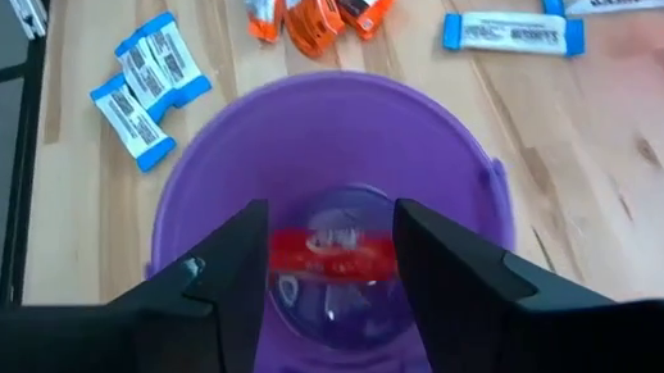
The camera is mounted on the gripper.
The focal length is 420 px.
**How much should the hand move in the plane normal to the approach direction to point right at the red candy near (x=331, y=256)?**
Right by 0.2 inches / down by 3.7 inches

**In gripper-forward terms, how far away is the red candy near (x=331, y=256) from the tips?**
Approx. 4.6 inches

